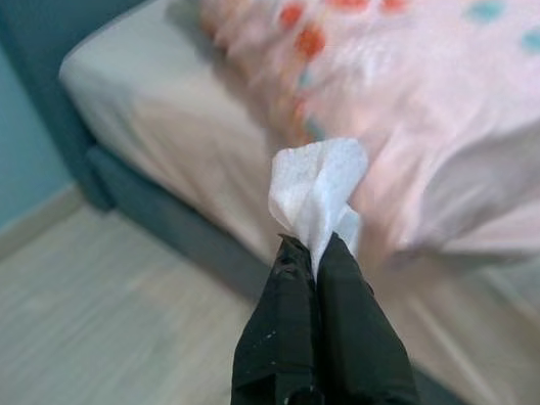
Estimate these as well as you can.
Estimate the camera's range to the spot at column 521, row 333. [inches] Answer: Approx. 15.0 inches.
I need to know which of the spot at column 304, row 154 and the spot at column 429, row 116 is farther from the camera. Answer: The spot at column 429, row 116.
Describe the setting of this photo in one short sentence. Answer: It is a bedroom, beside a bed with a blue frame.
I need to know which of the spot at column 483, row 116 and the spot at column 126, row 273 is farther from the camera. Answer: The spot at column 126, row 273.
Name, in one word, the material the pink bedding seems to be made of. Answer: Fabric
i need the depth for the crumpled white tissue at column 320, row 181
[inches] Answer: Approx. 3.8 inches.
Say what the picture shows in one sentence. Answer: A black gripper holds a crumpled white tissue in front of a bed with pink patterned bedding and a pale floor beside it.
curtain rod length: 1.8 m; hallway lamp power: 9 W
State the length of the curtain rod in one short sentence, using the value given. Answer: The curtain rod is 1.8 m long.
